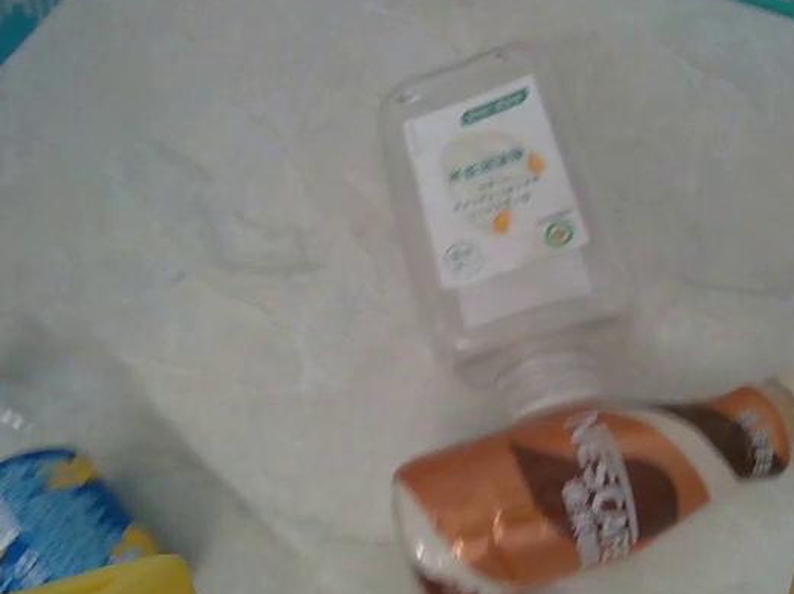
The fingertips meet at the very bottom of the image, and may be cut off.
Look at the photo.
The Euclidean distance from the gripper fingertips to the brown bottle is 4.2 inches.
